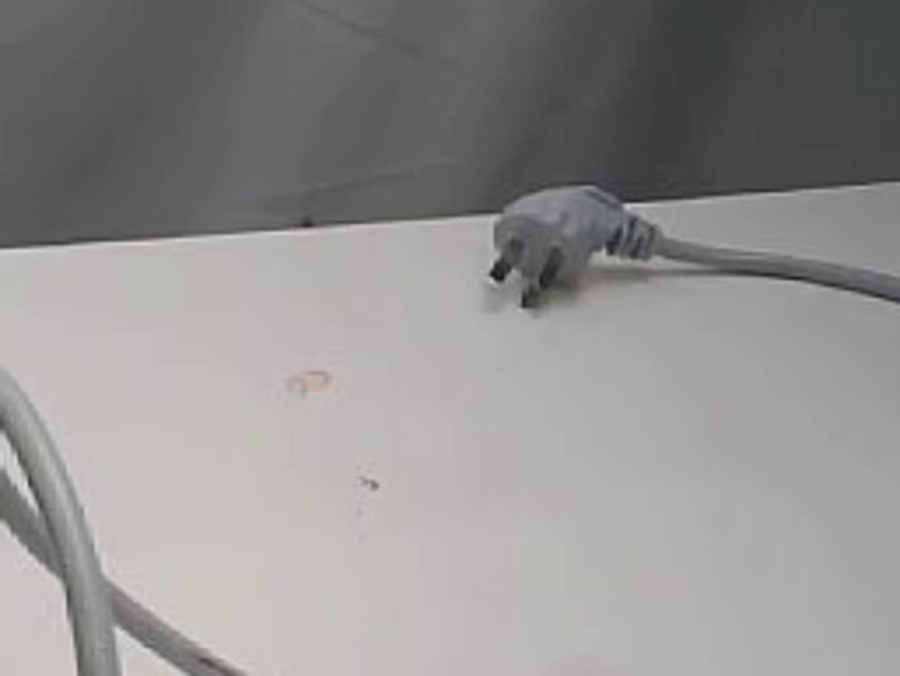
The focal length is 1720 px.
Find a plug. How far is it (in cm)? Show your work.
Position in the image: (555, 232)
Opposite edges: (494, 264), (630, 210)
Size in pixels = sqrt((630 - 494)^2 + (264 - 210)^2) = 146 px
True size ≈ 5.4 cm
Depth = focal length * true size / size in pixels = 1720 * 5.4 / 146 = 63.6 cm
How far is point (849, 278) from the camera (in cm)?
61.5
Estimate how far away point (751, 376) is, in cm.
56.5
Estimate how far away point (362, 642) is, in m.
0.454
